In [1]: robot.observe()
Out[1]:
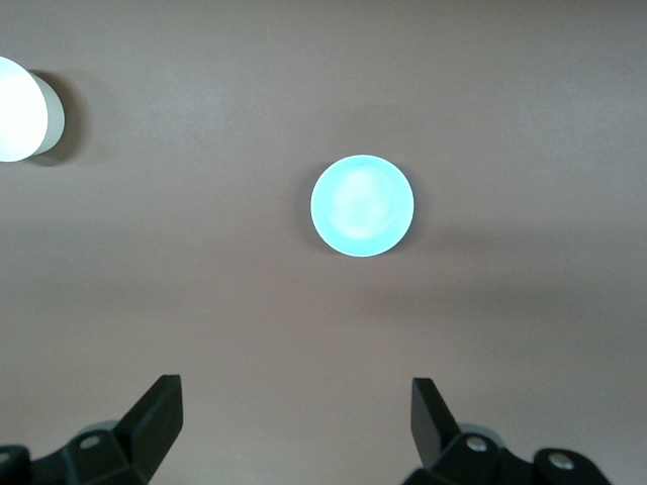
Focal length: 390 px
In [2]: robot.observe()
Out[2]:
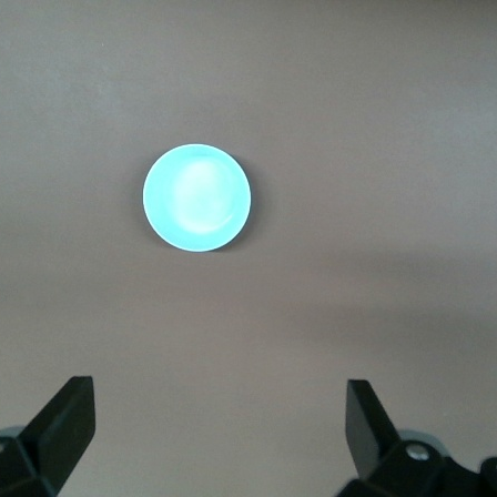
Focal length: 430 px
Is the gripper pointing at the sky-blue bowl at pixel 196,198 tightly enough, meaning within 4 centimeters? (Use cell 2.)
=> No
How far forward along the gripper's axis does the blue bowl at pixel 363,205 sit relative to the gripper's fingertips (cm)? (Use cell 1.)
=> 34.0
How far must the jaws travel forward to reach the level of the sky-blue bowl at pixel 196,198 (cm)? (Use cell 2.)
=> 36.0
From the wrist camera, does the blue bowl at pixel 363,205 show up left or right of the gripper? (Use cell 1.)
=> right
